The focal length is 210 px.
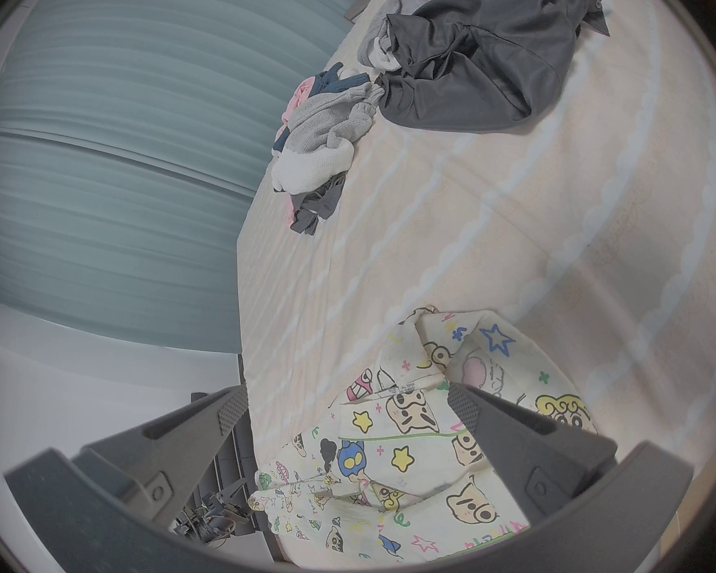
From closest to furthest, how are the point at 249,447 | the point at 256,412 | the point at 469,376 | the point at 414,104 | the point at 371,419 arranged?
the point at 469,376 → the point at 371,419 → the point at 414,104 → the point at 256,412 → the point at 249,447

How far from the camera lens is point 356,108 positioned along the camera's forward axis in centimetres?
31.4

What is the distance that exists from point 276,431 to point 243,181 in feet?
4.421

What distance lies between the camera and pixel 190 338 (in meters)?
1.641

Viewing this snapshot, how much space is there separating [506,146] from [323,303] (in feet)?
0.996

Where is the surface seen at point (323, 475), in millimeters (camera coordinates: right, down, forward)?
(-46, 273, 249)

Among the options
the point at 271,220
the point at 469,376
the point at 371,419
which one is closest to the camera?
the point at 469,376

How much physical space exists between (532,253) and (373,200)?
0.685 ft

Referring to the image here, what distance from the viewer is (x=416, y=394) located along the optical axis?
0.514ft

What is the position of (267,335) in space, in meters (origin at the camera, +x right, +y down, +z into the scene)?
(-0.225, 0.124, 0.502)

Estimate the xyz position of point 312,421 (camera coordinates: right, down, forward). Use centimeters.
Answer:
(-6.7, 20.9, 29.5)

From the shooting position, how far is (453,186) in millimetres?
196

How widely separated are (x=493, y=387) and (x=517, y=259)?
0.321ft

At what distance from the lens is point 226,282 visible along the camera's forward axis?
5.106ft

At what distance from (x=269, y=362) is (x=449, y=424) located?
43.5 centimetres

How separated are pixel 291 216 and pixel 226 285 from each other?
145.2 cm

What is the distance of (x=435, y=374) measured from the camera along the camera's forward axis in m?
0.152

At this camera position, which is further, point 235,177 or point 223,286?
point 223,286

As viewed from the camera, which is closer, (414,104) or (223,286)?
(414,104)

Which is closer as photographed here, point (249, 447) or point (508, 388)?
point (508, 388)

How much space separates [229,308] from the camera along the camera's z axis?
5.637ft

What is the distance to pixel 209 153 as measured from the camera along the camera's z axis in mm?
948

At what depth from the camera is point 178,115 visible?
2.367ft
